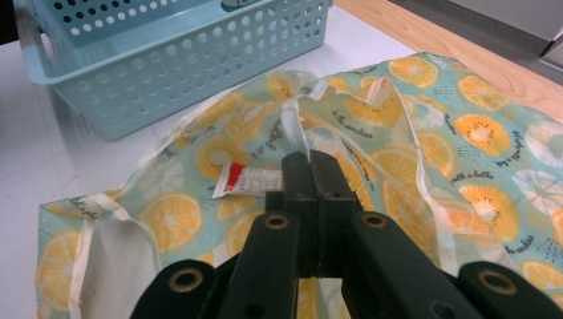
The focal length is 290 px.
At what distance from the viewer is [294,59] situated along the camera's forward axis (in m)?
0.35

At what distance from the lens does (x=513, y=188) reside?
0.738 ft

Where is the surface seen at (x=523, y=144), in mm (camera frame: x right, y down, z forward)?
(214, -13, 252)

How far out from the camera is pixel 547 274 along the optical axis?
196 millimetres

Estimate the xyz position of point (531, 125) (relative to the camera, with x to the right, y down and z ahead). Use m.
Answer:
(0.228, -0.031, 0.260)

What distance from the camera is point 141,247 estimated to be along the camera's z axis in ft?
0.71

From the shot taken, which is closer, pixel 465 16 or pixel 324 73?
pixel 324 73

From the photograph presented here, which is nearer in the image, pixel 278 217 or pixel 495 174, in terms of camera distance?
pixel 278 217

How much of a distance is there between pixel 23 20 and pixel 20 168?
135 mm

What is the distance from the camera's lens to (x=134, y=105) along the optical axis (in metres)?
0.27

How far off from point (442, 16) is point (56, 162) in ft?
6.31

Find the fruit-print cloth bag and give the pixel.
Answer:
[425, 133]

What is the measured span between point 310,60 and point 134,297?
0.955ft

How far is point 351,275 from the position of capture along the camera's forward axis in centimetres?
7.6

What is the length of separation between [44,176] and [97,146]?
0.05 m

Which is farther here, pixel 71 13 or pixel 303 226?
pixel 71 13

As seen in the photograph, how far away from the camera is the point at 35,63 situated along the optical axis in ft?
0.73

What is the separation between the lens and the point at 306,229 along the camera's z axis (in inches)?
3.24
